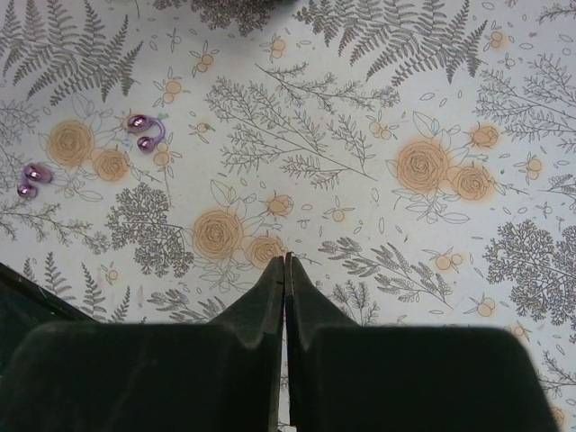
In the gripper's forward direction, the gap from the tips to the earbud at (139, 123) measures 15.5 cm.
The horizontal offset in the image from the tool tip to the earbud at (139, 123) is 11.7 cm to the left.
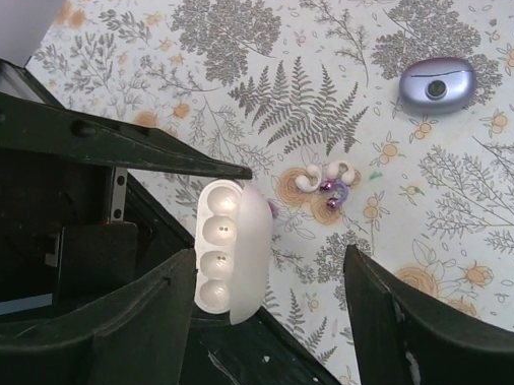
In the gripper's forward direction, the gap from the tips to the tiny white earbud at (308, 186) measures 18.5 cm.
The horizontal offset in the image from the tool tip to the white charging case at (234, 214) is 1.8 cm to the left.
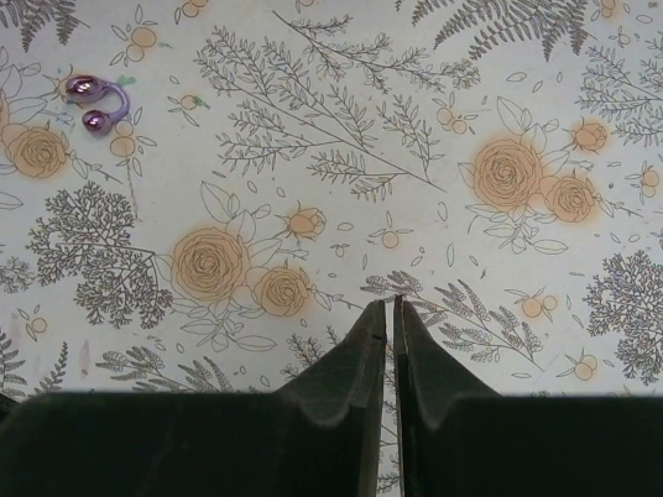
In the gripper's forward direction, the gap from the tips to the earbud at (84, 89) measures 14.0 cm.
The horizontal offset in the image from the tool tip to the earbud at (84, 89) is 15.8 cm to the left.
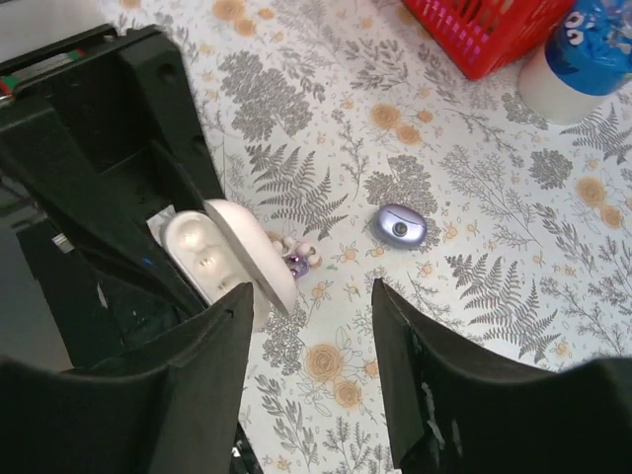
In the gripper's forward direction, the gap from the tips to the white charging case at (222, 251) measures 3.0 cm.
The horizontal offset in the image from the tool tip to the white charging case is 4.2 cm to the left.
